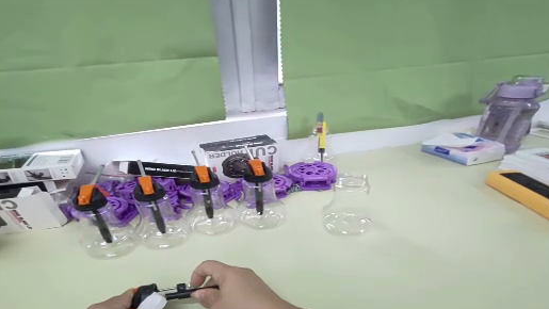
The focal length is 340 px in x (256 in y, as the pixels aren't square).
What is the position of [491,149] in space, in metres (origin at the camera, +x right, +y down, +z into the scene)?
(0.447, -0.008, 0.778)

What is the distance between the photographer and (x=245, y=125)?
0.75 metres

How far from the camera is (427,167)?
0.77 metres

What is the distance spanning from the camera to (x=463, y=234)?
510 mm

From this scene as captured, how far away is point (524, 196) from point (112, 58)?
72.2 cm

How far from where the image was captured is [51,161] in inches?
21.47

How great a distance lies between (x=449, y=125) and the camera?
2.961 ft

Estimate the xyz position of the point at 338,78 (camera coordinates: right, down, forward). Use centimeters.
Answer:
(12.5, -20.2, 75.8)

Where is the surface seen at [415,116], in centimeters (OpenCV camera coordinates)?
(32.6, -11.4, 87.5)

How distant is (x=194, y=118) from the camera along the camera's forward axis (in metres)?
0.63

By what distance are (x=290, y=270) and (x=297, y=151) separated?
408mm

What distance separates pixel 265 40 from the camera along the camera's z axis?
28.78 inches

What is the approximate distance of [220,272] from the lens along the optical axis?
335 millimetres

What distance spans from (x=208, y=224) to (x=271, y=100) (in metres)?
0.42

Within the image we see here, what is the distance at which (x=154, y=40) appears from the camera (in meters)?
0.55
